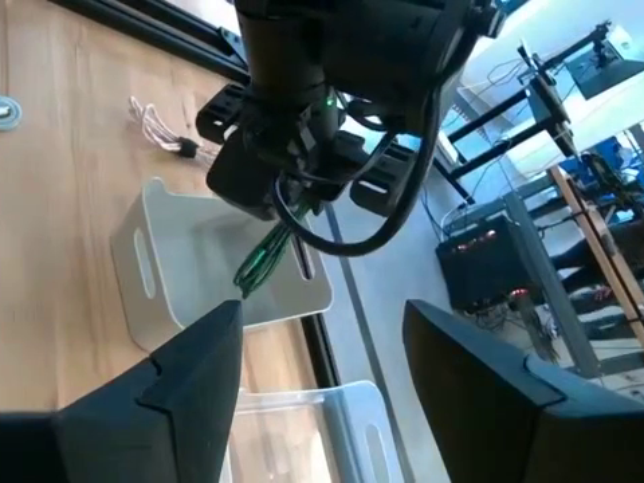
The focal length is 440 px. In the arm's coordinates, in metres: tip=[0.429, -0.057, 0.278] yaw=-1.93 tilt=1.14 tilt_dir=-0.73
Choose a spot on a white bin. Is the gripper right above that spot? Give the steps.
White bin: at (183, 242)
Spot straight below the gripper: (34, 474)
Error right in the picture ≈ 0.068 m
Error up in the picture ≈ 0.224 m
Picture right, in the arm's axes = (cos(yaw), sin(yaw)) = (cos(-1.93), sin(-1.93)) = (-0.352, -0.936)
Picture up, in the arm's axes = (-sin(yaw), cos(yaw)) = (0.936, -0.352)
Move = error right × picture right + error up × picture up = 0.068 × (-0.352, -0.936) + 0.224 × (0.936, -0.352) = (0.186, -0.142) m
New position = tip + move = (0.429, -0.057) + (0.186, -0.142) = (0.615, -0.199) m
Length of the move = √(0.186² + (-0.142)²) = 0.234 m
Lined up (within 0.02 m)? 0.234 ≥ 0.02, so no
